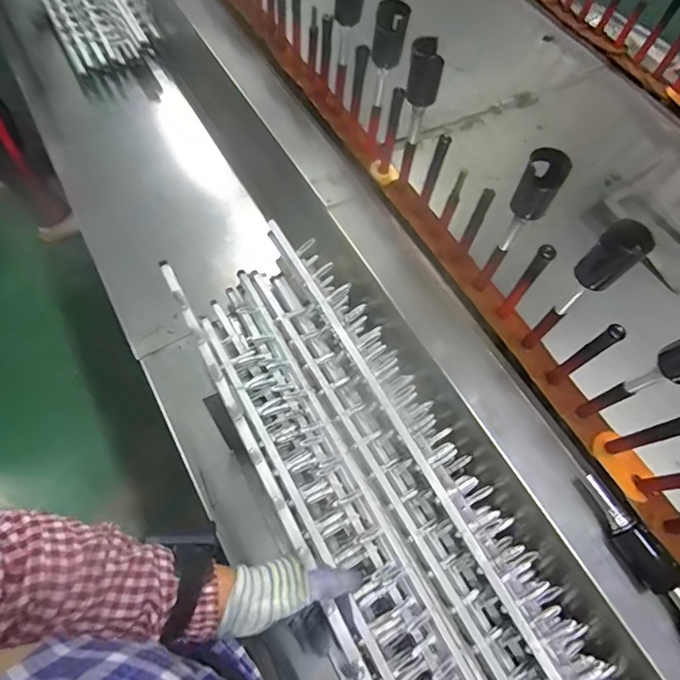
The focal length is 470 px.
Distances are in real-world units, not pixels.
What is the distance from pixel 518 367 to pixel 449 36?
3.577 feet

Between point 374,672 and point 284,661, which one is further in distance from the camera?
point 284,661

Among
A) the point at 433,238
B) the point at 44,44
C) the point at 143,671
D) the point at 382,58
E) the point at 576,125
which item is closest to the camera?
the point at 143,671

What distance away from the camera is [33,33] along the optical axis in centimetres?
115.5

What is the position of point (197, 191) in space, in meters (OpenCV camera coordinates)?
(-0.356, -0.373, 1.168)

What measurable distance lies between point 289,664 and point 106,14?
4.643 feet

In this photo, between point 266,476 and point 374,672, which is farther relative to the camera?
point 374,672

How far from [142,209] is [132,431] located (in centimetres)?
75.4

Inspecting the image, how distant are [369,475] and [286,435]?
0.13m

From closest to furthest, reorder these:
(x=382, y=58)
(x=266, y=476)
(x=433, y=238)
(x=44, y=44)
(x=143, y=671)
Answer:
1. (x=143, y=671)
2. (x=266, y=476)
3. (x=382, y=58)
4. (x=433, y=238)
5. (x=44, y=44)

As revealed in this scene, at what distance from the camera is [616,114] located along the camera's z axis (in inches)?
37.31

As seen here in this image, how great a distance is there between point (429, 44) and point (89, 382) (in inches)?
60.34

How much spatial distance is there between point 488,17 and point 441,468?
117.7 centimetres

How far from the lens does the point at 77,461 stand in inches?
58.83

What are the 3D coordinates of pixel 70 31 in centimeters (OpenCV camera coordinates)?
(-64.4, -73.9, 111.6)

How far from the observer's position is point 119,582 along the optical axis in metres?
0.37

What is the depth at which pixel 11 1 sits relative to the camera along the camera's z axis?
1121mm

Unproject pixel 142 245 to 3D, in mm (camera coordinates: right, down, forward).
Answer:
(-481, -229, 1132)

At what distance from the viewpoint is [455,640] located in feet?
1.86

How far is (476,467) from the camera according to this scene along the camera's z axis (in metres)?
0.68

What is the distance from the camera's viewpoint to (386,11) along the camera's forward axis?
2.019 ft

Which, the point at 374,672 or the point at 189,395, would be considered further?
the point at 189,395

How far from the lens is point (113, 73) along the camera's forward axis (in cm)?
110.3
